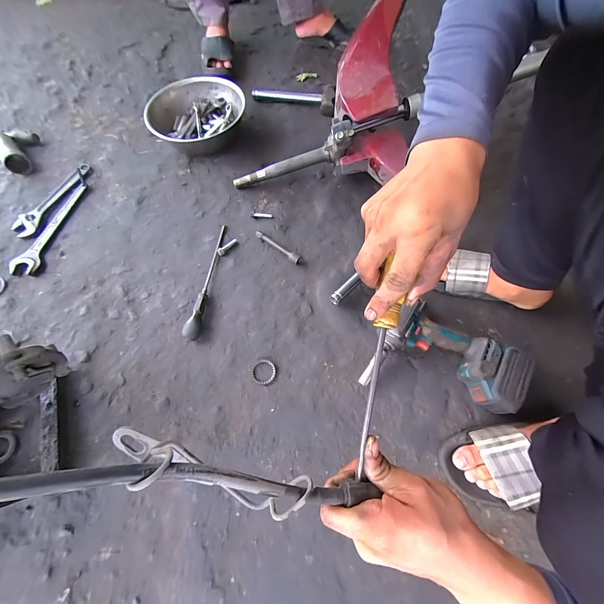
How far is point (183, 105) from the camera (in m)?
0.69
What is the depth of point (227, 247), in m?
0.62
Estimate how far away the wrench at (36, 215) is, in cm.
65.9
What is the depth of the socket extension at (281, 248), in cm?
62.8
